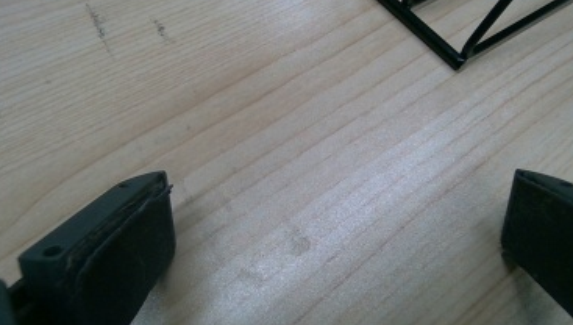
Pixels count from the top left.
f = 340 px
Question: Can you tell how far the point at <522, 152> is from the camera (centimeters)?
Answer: 10.7 cm

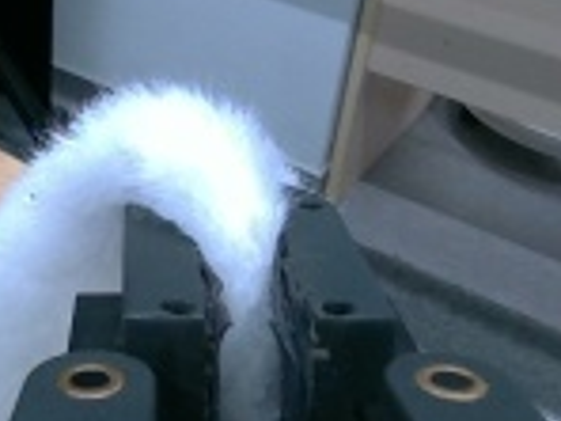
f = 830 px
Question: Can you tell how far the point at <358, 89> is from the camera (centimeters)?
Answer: 157.6 cm

